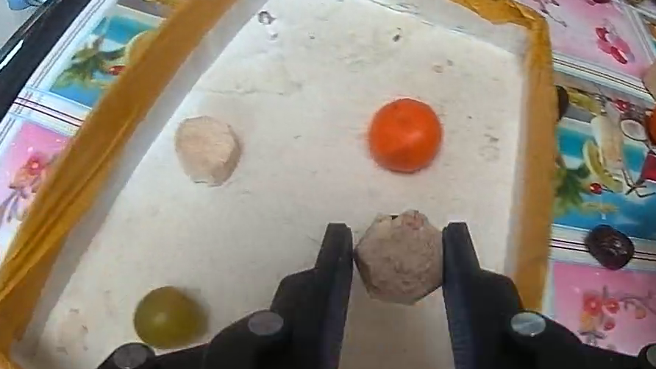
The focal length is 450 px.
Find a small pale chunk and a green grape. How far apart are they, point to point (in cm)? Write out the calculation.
Small pale chunk: at (401, 252), depth ≈ 11.2 cm
Green grape: at (167, 316), depth ≈ 13.7 cm
Offset across the image ≈ 9.1 cm
Depth offset = 13.7 − 11.2 = 2.5 cm
Distance = √(offset across the image² + depth offset²) = √(9.1² + 2.5²) = 9.4 cm
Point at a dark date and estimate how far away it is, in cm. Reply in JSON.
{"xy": [609, 247], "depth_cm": 20.6}
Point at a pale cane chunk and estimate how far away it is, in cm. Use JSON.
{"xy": [208, 151], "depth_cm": 18.9}
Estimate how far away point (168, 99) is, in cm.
20.5
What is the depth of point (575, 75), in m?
0.31
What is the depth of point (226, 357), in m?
0.07
